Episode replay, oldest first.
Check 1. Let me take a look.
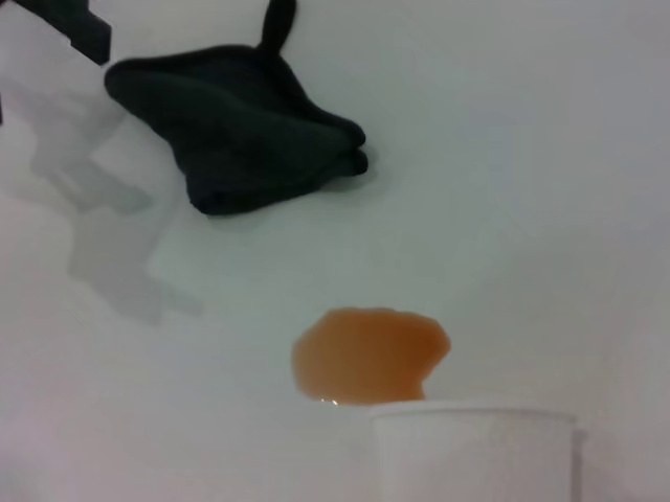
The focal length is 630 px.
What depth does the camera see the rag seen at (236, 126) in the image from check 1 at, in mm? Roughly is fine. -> 313
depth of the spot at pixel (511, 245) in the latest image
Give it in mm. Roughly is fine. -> 295
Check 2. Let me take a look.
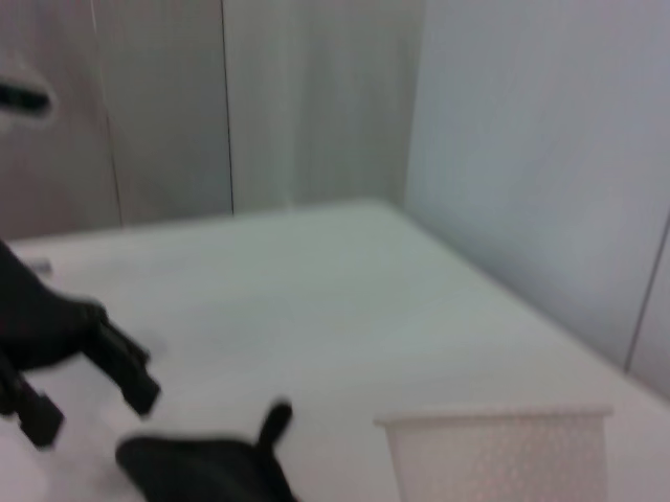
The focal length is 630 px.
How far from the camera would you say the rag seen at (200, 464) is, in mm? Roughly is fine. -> 377
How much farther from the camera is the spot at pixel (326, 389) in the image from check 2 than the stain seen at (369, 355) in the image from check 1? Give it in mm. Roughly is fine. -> 220
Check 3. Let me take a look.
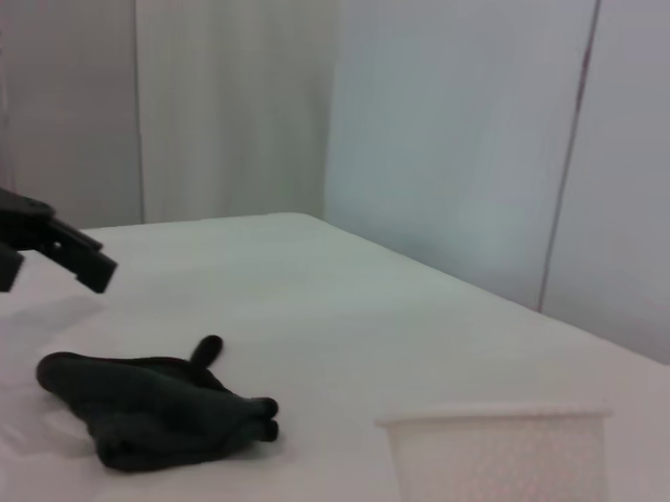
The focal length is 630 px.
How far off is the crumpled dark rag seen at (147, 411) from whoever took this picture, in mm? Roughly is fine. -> 334
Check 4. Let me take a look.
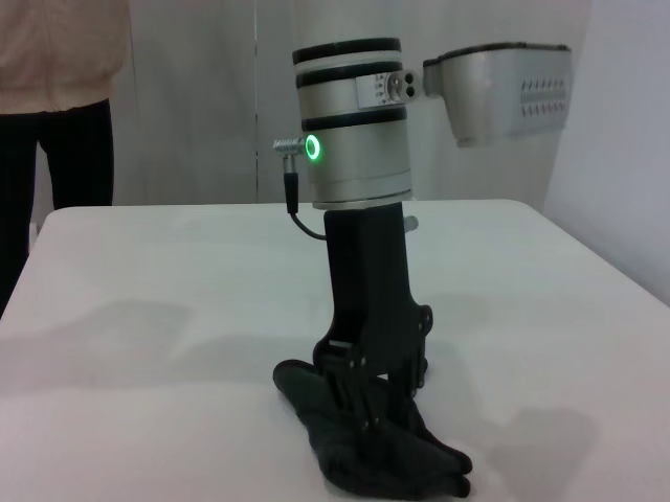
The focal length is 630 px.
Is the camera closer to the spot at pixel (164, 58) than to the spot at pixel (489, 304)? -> No.
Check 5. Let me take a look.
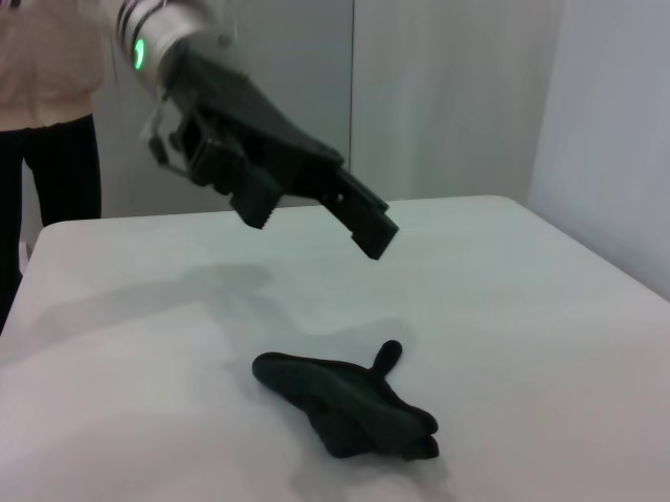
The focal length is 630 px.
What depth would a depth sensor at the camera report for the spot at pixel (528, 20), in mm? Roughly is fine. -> 1080
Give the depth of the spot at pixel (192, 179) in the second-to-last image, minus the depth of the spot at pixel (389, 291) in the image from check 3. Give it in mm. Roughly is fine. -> 1347
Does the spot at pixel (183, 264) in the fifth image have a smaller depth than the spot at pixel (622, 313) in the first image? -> No.
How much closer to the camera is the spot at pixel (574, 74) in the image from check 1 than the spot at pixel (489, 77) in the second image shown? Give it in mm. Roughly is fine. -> 347
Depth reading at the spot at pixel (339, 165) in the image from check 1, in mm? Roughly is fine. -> 306
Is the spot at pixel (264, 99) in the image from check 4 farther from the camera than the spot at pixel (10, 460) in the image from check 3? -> Yes.
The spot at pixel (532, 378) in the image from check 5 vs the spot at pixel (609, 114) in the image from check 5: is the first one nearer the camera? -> Yes.
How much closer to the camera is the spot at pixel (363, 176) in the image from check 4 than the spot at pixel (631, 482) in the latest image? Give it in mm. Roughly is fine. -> 80
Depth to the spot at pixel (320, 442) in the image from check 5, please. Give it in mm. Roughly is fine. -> 412
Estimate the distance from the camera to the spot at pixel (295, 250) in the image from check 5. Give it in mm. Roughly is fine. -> 685
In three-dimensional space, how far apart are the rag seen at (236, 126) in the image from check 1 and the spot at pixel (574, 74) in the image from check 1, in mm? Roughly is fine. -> 181
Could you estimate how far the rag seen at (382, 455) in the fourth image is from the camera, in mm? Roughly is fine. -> 373
